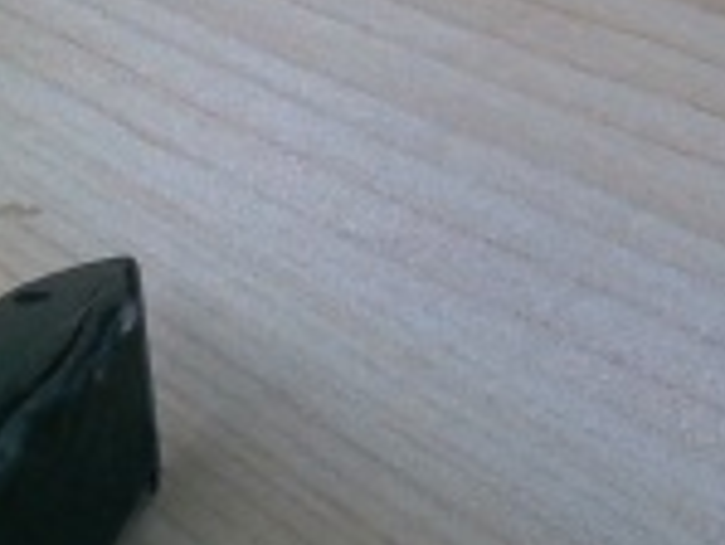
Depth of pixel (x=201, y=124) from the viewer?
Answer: 0.124 m
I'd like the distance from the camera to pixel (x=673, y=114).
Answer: 0.119 m
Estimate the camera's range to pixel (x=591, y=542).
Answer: 0.098 m
